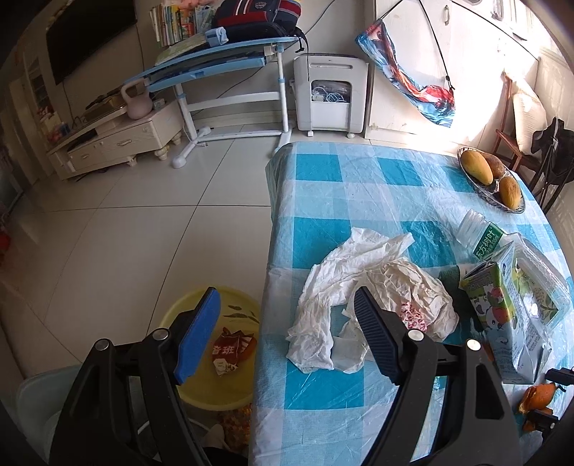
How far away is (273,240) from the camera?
205 mm

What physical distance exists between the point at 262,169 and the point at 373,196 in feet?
2.71

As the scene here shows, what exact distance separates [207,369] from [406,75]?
52.66 inches

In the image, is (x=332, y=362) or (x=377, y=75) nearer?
(x=332, y=362)

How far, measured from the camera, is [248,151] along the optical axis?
1106mm

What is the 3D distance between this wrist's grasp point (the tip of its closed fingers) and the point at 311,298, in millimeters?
22

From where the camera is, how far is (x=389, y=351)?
0.07 m

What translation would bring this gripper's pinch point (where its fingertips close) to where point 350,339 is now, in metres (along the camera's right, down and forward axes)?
(0.043, 0.036, 0.000)

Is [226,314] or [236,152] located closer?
[226,314]

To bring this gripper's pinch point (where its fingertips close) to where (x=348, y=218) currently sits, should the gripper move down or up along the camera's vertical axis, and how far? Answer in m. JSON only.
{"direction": "up", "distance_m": 0.049}

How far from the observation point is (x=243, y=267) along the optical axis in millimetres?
680

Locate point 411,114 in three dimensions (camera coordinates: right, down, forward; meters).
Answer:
(0.671, -0.627, 0.919)

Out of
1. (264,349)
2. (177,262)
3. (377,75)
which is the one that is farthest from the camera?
(377,75)

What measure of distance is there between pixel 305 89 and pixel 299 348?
1107 millimetres

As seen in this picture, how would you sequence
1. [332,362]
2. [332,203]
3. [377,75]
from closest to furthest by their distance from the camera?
[332,362] < [332,203] < [377,75]

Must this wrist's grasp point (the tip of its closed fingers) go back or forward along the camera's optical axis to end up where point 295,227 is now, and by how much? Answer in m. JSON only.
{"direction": "forward", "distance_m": 0.079}

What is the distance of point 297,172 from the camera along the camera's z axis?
0.26 m

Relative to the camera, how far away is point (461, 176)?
0.25 metres

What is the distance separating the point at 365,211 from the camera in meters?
0.22

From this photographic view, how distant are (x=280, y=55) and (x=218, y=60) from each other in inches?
11.63

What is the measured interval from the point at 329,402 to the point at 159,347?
11.8cm

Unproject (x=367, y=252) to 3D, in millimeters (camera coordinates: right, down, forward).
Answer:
(64, 16, 165)

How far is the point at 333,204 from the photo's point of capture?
22.7 cm

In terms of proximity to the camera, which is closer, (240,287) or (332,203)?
(332,203)

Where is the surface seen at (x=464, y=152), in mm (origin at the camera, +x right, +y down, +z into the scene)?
(281, -125, 244)

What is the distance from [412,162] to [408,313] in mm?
235

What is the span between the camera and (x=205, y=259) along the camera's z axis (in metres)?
0.71
